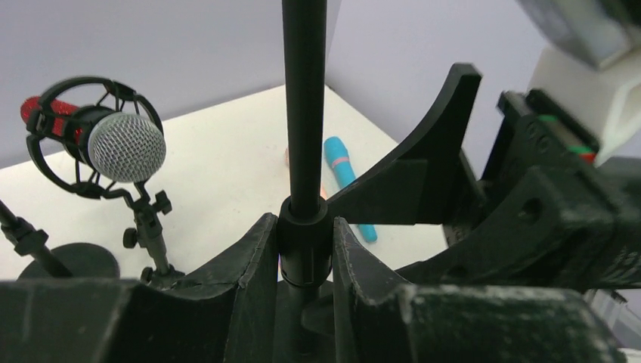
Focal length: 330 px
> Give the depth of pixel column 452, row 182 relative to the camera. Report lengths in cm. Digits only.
19.0
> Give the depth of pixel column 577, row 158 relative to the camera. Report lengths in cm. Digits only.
9.6
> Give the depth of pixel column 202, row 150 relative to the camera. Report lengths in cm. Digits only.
63.5
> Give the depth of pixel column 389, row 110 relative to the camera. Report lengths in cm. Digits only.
81.0
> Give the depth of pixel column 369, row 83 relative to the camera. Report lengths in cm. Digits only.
82.5
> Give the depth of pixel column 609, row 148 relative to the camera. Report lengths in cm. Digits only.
10.6
